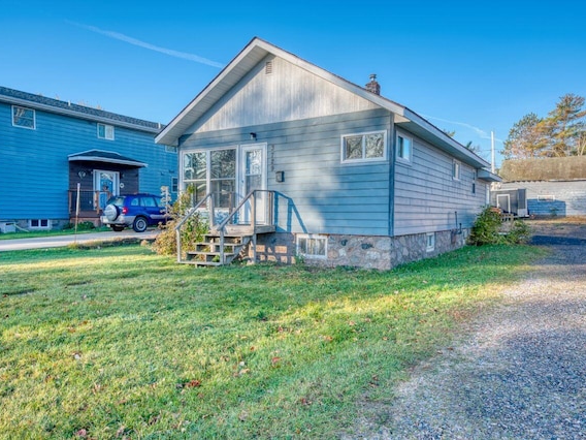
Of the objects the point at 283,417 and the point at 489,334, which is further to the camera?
the point at 489,334

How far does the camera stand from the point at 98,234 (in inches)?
604

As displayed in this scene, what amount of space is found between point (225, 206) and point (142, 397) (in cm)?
786

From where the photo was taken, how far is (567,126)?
39381mm

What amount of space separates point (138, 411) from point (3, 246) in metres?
12.3

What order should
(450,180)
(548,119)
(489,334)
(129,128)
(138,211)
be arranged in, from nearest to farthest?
(489,334) → (450,180) → (138,211) → (129,128) → (548,119)

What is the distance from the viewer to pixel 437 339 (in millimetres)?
3899

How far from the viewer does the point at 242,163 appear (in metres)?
10.0

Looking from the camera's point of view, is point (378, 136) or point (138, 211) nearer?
point (378, 136)

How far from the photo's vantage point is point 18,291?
604 centimetres

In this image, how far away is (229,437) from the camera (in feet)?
7.29

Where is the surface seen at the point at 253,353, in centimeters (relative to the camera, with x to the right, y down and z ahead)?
(-38, 127, 352)

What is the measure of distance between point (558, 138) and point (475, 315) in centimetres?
4544

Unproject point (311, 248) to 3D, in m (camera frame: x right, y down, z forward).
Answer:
(0.46, 0.71, 9.18)

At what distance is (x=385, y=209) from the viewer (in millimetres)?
8002

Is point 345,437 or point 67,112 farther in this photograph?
point 67,112

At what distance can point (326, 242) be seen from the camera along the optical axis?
8.93 meters

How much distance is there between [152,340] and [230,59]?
25.2ft

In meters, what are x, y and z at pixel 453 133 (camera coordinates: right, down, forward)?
(19.38, -10.41, 44.00)

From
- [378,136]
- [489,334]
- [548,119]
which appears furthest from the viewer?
[548,119]

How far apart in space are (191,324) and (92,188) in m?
19.1

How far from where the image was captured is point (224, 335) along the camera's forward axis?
403 centimetres

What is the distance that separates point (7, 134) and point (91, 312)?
1699 centimetres
